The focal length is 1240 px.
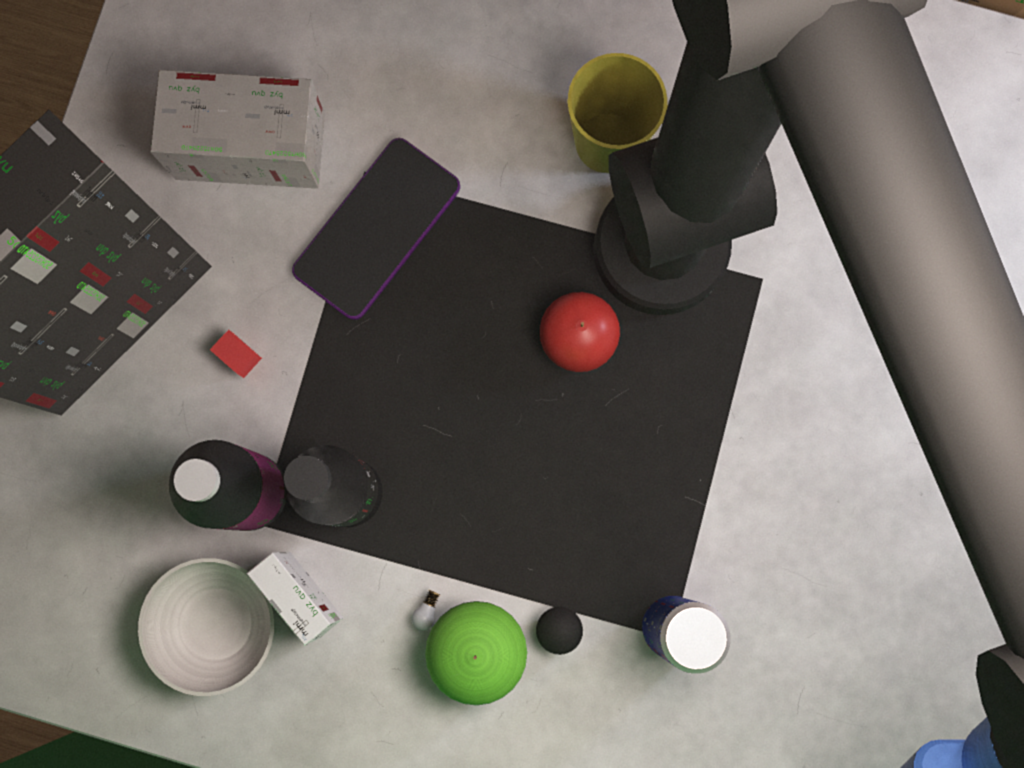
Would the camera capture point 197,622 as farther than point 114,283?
Yes

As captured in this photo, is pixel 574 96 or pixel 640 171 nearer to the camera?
pixel 640 171

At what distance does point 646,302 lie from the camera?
106.9 cm

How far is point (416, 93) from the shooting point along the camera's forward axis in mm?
1128

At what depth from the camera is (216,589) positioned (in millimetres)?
1065

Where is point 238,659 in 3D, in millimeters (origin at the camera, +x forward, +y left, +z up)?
(1053, 231, -233)

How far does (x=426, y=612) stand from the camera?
3.448 ft

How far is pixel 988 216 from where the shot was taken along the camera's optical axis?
1.116 meters

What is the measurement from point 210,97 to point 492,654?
0.515 meters

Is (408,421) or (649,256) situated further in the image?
(408,421)

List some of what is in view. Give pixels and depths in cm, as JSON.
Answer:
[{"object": "ball", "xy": [559, 630], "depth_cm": 102.6}, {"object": "can", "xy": [686, 633], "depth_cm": 93.4}]

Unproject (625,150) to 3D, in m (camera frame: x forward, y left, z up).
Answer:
(0.903, -0.082, 0.169)

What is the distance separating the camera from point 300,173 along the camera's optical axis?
1.072 meters

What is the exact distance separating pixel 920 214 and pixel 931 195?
10 millimetres

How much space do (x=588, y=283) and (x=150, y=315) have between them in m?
0.383

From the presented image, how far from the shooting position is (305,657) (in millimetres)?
1062

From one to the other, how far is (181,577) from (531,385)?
0.340m

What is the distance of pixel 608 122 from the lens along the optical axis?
1121 mm
